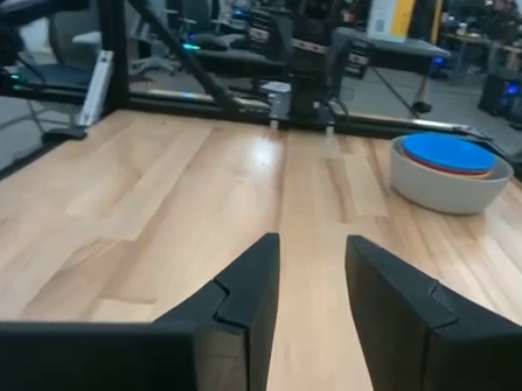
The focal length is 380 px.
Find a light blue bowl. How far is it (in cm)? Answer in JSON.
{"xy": [445, 152], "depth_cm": 50.3}
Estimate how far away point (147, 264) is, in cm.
34.7
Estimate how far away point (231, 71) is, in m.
1.086
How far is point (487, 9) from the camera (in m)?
4.742
